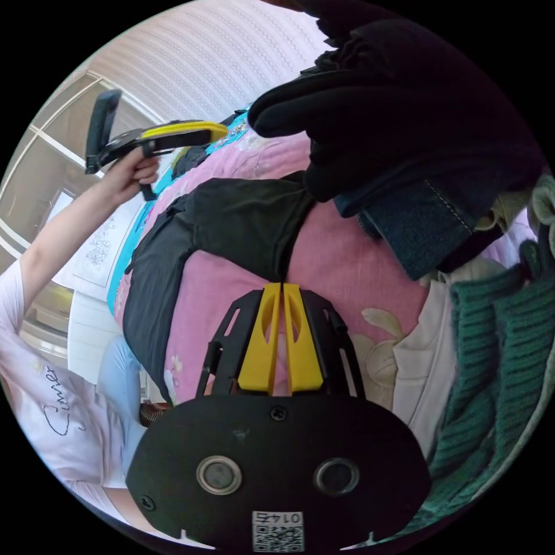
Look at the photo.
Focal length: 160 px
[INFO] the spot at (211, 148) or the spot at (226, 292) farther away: The spot at (211, 148)
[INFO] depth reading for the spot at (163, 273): 33.1 centimeters
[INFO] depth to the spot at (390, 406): 8.3 centimeters
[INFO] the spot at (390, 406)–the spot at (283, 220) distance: 21.5 centimeters
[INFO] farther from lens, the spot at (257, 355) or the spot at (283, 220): The spot at (283, 220)
